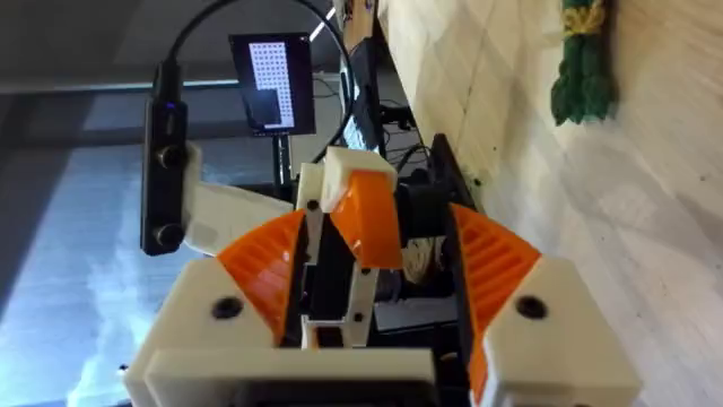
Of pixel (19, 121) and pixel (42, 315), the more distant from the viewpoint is pixel (19, 121).
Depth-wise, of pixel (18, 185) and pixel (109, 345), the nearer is pixel (109, 345).
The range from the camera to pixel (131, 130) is 10 feet.
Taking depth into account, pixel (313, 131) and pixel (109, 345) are 5 feet apart.
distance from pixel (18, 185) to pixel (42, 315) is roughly 3 feet
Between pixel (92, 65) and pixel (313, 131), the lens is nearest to pixel (313, 131).
